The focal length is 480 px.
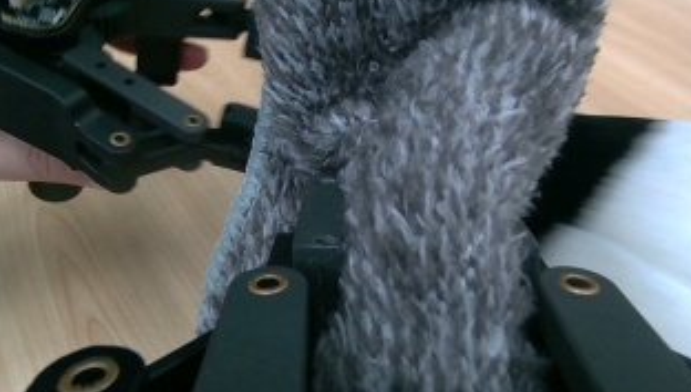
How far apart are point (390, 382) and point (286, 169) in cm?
5.5

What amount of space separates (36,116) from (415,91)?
0.12 meters

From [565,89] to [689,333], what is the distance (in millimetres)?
182

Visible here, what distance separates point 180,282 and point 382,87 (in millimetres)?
203

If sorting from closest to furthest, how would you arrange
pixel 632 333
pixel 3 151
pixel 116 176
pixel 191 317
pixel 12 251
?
pixel 632 333 < pixel 116 176 < pixel 3 151 < pixel 191 317 < pixel 12 251

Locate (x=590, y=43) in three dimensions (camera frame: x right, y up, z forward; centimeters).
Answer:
(4.4, 2.8, 8.5)

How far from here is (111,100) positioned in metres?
0.15

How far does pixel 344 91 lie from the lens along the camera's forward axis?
95 millimetres

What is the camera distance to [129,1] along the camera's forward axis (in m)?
0.17

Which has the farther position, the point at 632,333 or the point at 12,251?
the point at 12,251

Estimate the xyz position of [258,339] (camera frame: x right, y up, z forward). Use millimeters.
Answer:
(-11, -18, 62)

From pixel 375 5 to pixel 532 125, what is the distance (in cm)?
3.6

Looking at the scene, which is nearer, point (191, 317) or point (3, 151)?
point (3, 151)

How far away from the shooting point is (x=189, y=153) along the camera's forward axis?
5.93 inches

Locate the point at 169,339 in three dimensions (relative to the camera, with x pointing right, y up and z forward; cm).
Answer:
(-8.8, -7.2, 24.5)

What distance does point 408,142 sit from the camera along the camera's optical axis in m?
0.08

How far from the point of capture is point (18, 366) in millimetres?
252

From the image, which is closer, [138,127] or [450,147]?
[450,147]

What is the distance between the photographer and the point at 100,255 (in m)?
0.28

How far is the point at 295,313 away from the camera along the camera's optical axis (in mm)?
67

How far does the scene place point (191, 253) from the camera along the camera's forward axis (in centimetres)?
26.6

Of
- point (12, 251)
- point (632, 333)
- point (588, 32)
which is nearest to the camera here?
point (632, 333)

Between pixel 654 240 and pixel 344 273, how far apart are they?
0.21 m
